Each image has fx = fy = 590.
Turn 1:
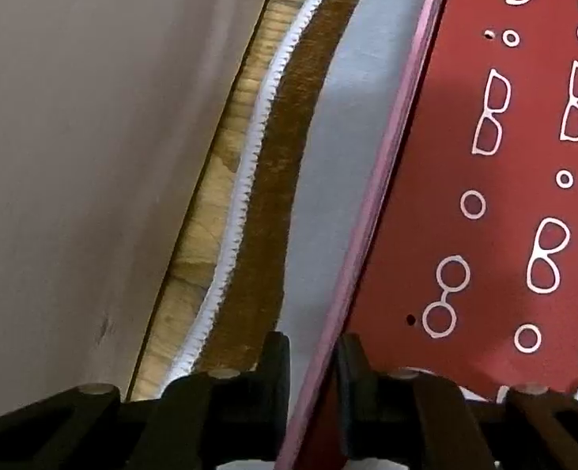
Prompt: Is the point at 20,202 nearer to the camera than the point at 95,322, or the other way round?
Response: the point at 20,202

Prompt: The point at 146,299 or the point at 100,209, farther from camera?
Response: the point at 146,299

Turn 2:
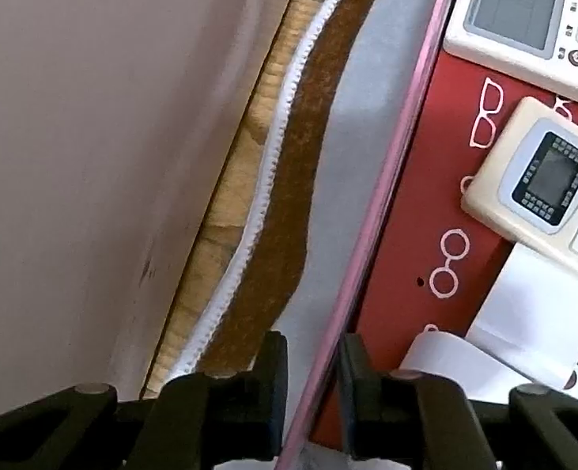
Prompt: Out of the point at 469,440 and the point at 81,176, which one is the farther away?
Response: the point at 81,176

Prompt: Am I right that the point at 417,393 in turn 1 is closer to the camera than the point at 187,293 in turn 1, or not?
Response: yep

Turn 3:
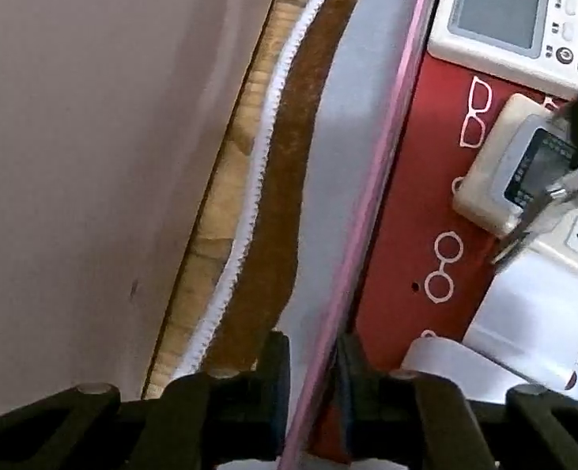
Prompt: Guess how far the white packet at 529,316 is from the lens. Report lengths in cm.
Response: 20.1 centimetres

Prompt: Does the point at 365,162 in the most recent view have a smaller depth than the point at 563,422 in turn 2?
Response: nope

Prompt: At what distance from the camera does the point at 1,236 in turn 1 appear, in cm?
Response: 12.2 centimetres

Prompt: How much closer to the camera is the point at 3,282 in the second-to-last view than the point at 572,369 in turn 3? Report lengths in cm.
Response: 6.2 centimetres

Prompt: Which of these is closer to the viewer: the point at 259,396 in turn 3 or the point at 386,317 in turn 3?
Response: the point at 259,396 in turn 3

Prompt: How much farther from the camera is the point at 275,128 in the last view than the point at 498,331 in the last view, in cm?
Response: 6.6 centimetres

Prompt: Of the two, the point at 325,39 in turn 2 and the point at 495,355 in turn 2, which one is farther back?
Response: the point at 325,39 in turn 2

